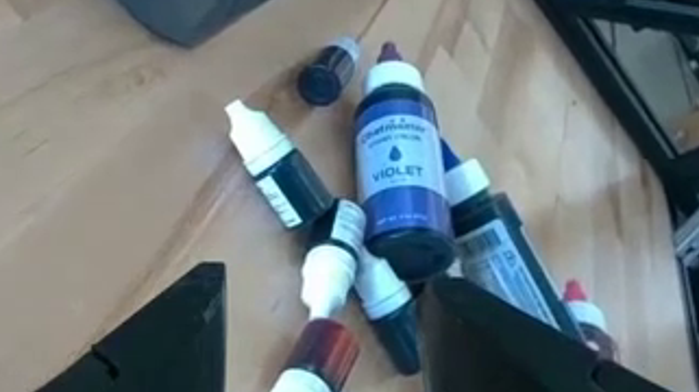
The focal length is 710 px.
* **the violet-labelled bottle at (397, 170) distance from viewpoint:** 26.6 cm
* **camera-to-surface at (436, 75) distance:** 40.1 cm
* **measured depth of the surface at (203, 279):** 9.8 cm
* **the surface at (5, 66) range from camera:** 17.5 cm
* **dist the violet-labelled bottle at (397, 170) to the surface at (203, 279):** 17.4 cm
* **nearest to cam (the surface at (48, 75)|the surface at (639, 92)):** The surface at (48, 75)
